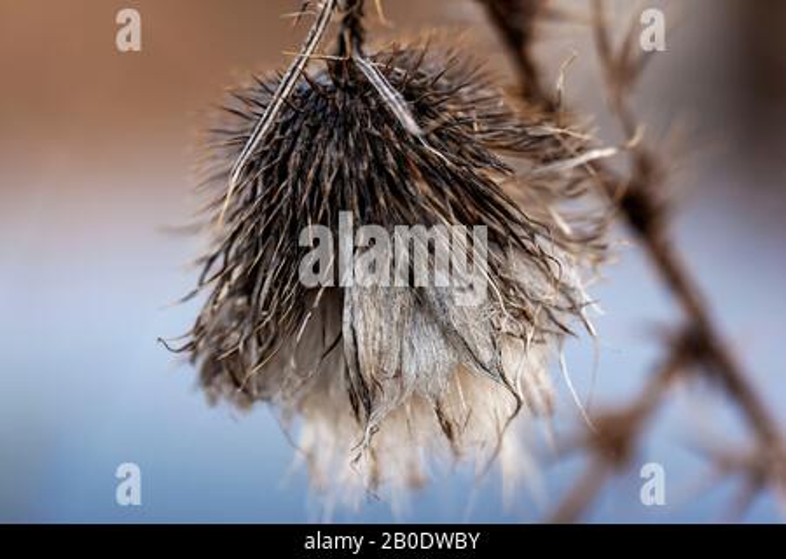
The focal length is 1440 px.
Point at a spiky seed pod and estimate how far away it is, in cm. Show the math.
Location: (390, 336)
Edge pixels: (376, 486), (404, 49)
Size in pixels = sqrt((404 - 376)**2 + (486 - 49)**2) = 438 px
Physical size ~ 4.0 cm
Distance from the camera = focal length * physical size / size in pixels = 1440 * 4.0 / 438 = 13.2 cm
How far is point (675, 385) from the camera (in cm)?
19.0
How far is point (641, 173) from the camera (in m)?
0.166
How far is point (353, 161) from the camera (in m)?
0.127
